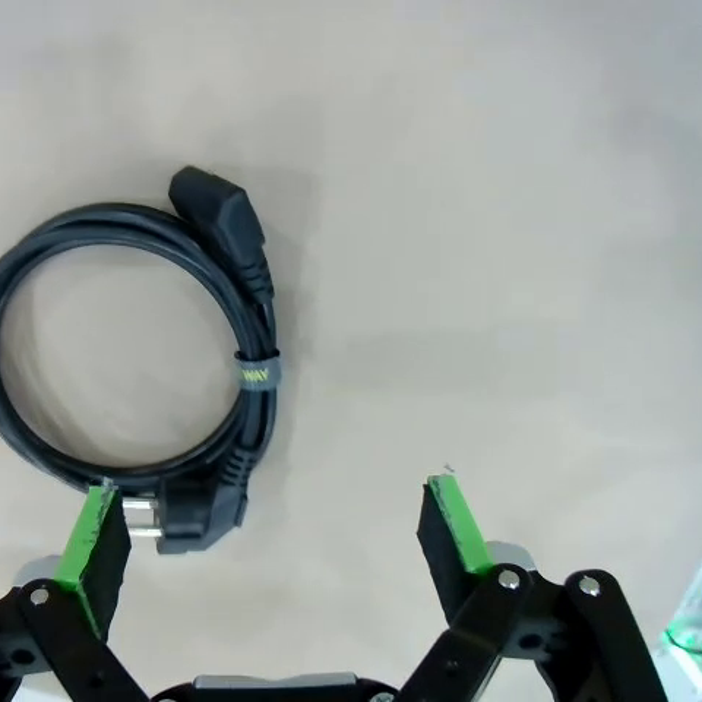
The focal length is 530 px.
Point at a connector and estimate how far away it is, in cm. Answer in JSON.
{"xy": [209, 201], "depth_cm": 18.1}
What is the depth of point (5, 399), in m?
0.230
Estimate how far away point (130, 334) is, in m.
0.229
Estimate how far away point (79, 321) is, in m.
0.228
